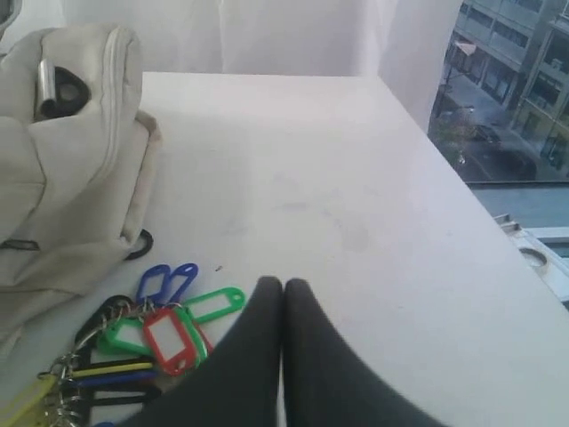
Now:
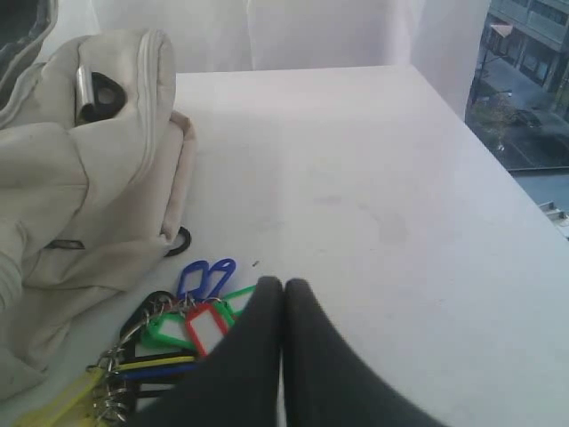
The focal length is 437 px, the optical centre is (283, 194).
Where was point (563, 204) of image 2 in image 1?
[518, 216]
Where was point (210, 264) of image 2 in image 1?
[171, 269]
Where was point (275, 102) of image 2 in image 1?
[244, 106]
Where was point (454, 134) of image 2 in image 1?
[418, 146]
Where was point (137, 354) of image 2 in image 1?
[92, 360]
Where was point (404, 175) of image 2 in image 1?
[370, 184]
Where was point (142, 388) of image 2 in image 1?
[97, 396]
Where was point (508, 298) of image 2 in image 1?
[464, 307]
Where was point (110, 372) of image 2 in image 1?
[63, 379]
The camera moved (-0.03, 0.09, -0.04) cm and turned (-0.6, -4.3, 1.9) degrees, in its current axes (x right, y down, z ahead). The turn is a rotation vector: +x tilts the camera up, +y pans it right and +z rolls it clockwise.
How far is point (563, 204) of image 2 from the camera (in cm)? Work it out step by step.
Same point in image 1: (518, 216)
Lens distortion: small
Without the rotation = (518, 216) rotated by (0.6, 4.3, -1.9) degrees = (563, 204)
Parallax in x = 563 - 563 = 0 px, too small to triangulate
Estimated depth ~ 156.8 cm
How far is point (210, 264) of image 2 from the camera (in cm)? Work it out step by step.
Same point in image 1: (171, 269)
Lens distortion: small
Without the rotation = (171, 269) rotated by (0.6, 4.3, -1.9) degrees = (208, 266)
Parallax in x = 208 - 210 = -2 px, too small to triangulate
Estimated depth ~ 35.9 cm
